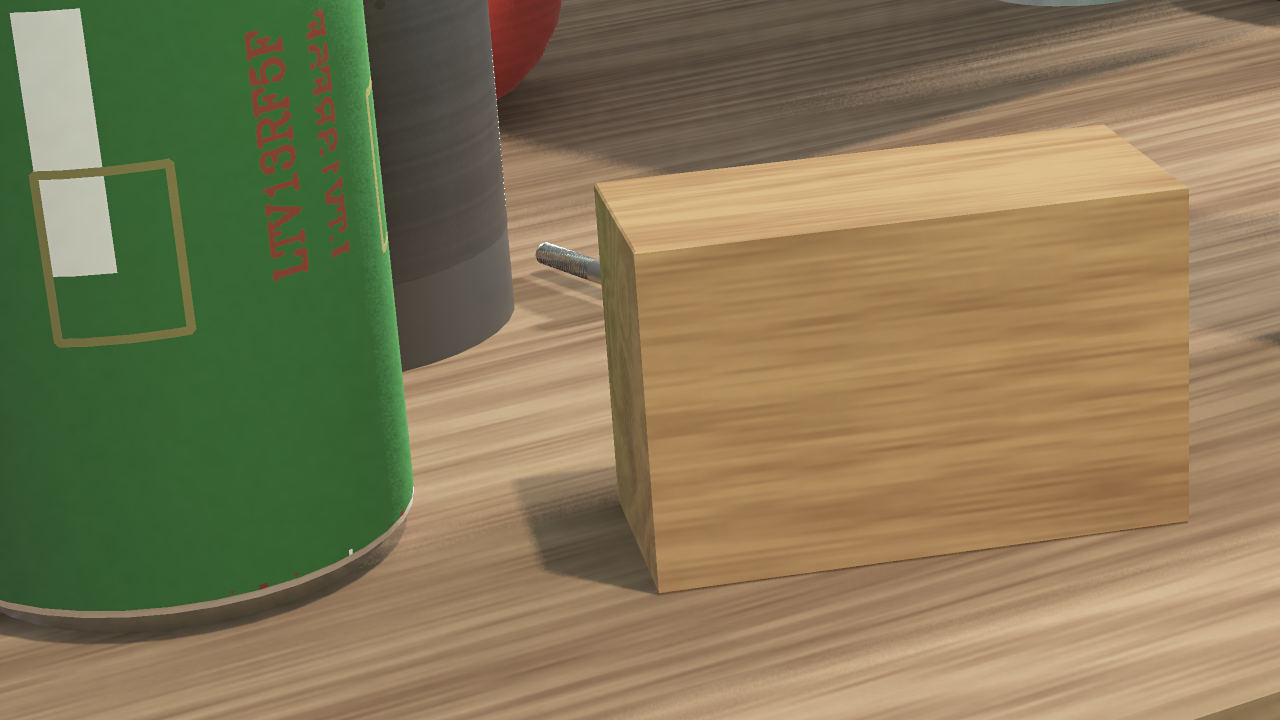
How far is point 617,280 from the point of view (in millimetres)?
357

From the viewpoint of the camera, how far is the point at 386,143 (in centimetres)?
42.9

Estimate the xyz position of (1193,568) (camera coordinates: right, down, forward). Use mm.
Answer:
(71, 27, 351)

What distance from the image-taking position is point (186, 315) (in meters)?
0.338

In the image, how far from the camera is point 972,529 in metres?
0.359

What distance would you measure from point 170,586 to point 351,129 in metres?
0.063

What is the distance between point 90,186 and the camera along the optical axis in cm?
33.0

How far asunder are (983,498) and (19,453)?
0.407 feet

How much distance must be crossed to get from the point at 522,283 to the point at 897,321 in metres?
0.143

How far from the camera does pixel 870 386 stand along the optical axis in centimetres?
35.0

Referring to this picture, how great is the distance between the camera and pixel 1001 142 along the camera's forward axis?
1.224ft

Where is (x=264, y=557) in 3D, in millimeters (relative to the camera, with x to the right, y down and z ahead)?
(-48, 25, 351)

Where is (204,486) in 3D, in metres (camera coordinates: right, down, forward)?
(-0.055, 0.016, 0.345)

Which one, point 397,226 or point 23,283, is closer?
point 23,283

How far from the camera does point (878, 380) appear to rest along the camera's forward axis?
349 mm

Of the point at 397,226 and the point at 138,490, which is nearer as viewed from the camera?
the point at 138,490

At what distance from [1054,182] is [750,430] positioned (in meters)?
0.051

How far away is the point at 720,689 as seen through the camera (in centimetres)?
32.8

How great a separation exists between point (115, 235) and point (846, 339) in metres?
0.092

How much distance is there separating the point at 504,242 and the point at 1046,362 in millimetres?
132
